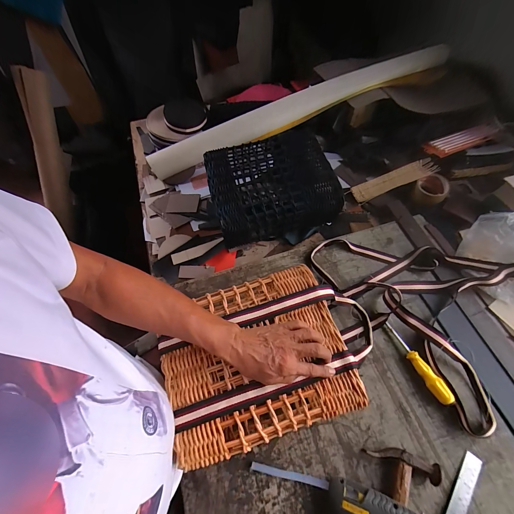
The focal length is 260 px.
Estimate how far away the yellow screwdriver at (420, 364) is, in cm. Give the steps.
Opposite edges: (385, 326), (454, 404)
Physical size parallel to the image plane ≈ 20.7 cm
Size in pixels = √((454 - 385)² + (404 - 326)²) = 104 px
Depth = focal length · physical size / size in pixels = 260 · 20.7 / 104 = 51.8 cm
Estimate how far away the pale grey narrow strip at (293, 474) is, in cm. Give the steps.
Opposite edges: (250, 465), (328, 485)
Physical size parallel to the image plane ≈ 13.6 cm
Size in pixels = √((328 - 250)² + (485 - 465)²) = 81 px
Depth = focal length · physical size / size in pixels = 260 · 13.6 / 81 = 43.7 cm
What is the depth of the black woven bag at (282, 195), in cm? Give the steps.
Opposite edges: (212, 203), (333, 170)
Physical size parallel to the image plane ≈ 32.2 cm
Size in pixels = √((333 - 212)² + (203 - 170)²) = 125 px
Depth = focal length · physical size / size in pixels = 260 · 32.2 / 125 = 67.0 cm
